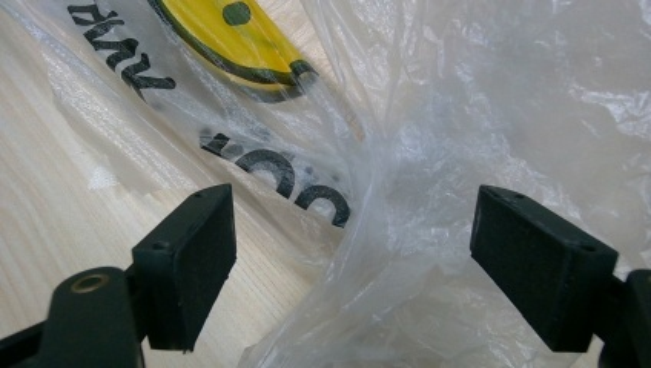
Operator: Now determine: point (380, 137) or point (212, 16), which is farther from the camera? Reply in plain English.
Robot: Point (380, 137), I'd say.
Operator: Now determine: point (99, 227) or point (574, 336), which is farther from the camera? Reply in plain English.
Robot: Point (99, 227), I'd say.
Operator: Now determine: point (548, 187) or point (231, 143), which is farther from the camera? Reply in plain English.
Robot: Point (548, 187), I'd say.
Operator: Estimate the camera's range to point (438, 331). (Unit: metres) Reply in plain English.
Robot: Somewhere near 0.153 m.
